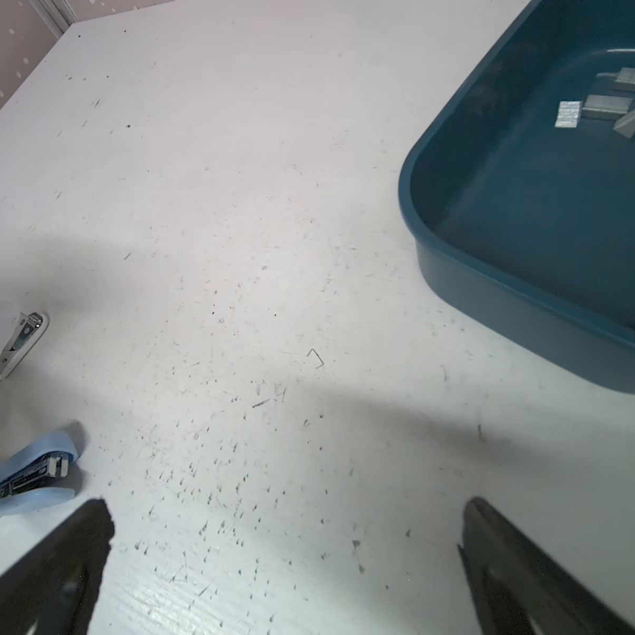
From the camera's view, which way should the gripper move to reach the staples located at (608, 105): left or right?
right
Would pushing the staples located at (608, 105) toward the gripper mean moving it leftward in the camera's view?
yes
If the arm reached for the image centre instead of the white stapler located at (7, 340), which way would it be off from the white stapler located at (7, 340), right or left?
right
